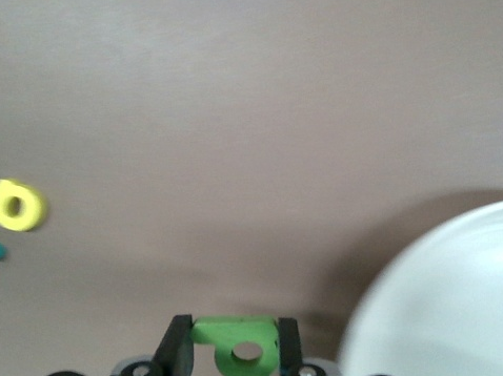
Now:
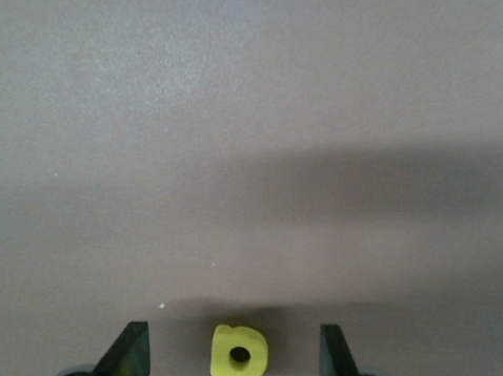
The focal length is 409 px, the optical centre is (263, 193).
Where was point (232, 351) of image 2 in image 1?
[9, 198]
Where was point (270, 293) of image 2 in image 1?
[62, 165]
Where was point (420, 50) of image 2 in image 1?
[236, 19]
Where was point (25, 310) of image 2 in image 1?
out of view
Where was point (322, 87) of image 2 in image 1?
[157, 17]
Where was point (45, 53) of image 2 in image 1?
out of view
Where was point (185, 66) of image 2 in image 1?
out of view
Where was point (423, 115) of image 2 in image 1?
[223, 67]
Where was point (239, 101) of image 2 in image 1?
[91, 2]
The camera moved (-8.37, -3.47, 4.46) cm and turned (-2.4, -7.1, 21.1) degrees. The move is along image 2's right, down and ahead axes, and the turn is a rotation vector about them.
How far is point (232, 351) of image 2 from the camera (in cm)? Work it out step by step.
In image 1: (9, 198)
Lens distortion: small
With the camera's turn undone = (9, 198) rotated by (2.4, 7.1, -21.1) degrees = (89, 258)
Shift in x = 89 - 232 = -143 px
Pixels from centre = 89 - 263 = -174 px
Depth = (focal length × move right - pixels from centre × move ahead) / shift = (409 × (-8.37) - (-174) × 4.46) / (-143) = (-3423.33 - (-776.04)) / (-143) = -2647.29 / (-143) = 18.5 cm
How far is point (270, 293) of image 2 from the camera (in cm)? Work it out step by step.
In image 1: (62, 165)
Lens distortion: small
With the camera's turn undone = (62, 165) rotated by (2.4, 7.1, -21.1) degrees = (121, 212)
Shift in x = 121 - 270 = -149 px
Pixels from centre = 121 - 263 = -142 px
Depth = (focal length × move right - pixels from centre × move ahead) / shift = (409 × (-8.37) - (-142) × 4.46) / (-149) = (-3423.33 - (-633.32)) / (-149) = -2790.01 / (-149) = 18.7 cm
